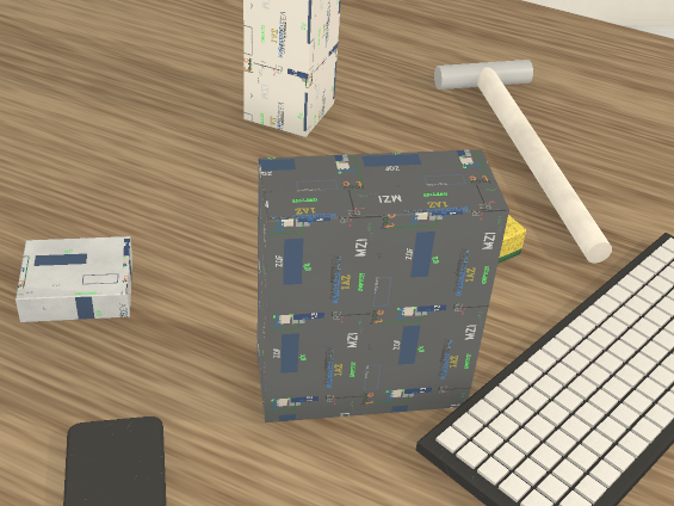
Which one is deeper in the image, the hammer near column 529, row 143 or the point at column 631, row 482? Reply in plain English.
=> I'd go with the hammer near column 529, row 143.
Which one is closer to the lens, the box near column 373, row 281 or the keyboard near column 606, row 390, in this image? Reply in plain English.
=> The closer one is the box.
At what distance from the camera does the point at column 113, row 444 appear in millimetres? Roughly is fine. Reply in plain English.
=> 703 mm, roughly.
Need depth of the point at column 50, row 388 from the camera. Give it in millimetres. Roughly is fine. Reply in plain English.
=> Approximately 749 mm.
